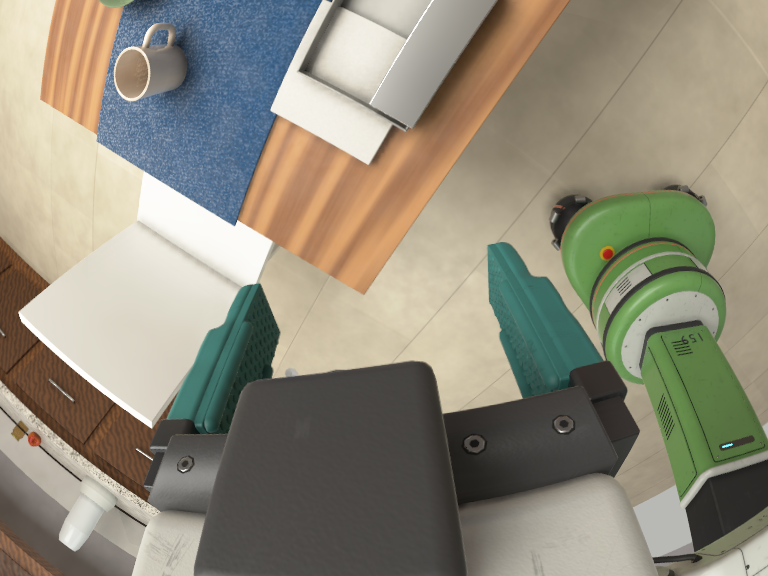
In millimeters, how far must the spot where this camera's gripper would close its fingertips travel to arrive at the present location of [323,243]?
436

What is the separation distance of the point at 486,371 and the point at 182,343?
1.300 m

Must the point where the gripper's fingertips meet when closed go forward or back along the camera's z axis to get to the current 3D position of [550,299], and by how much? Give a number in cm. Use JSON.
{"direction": "back", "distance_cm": 4.8}

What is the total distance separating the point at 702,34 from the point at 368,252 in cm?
131.2

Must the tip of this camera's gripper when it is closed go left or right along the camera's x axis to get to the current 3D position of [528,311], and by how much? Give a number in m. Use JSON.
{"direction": "right", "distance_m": 0.047}

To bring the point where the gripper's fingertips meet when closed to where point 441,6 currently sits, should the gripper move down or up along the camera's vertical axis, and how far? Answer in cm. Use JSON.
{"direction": "up", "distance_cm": 30.4}

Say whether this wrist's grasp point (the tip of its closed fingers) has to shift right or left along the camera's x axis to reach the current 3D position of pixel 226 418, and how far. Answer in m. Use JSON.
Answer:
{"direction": "left", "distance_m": 0.046}

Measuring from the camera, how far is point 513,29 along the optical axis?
1.174ft

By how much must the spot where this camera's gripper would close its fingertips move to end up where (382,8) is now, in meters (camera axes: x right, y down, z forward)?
(0.001, -0.340, 0.212)

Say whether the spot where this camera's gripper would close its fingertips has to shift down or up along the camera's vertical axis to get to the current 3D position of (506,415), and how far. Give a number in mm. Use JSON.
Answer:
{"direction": "down", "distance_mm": 23}

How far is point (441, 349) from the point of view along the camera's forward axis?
64.25 inches

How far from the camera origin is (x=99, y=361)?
640mm

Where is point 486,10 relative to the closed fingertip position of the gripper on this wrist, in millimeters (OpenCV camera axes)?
(114, -300, 162)

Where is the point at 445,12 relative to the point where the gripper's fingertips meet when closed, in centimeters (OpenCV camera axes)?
(6.9, -29.8, 17.0)

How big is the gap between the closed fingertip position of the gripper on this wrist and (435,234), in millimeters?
1210

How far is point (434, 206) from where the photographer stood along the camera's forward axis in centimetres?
127.9

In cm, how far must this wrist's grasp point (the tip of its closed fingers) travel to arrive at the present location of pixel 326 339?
162.1

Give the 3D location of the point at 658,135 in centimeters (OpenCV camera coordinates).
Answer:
(91.1, -50.6, 94.9)

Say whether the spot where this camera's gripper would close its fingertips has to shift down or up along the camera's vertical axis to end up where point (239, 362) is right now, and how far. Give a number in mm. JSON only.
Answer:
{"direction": "down", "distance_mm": 23}

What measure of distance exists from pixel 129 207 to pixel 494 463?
2.015 meters
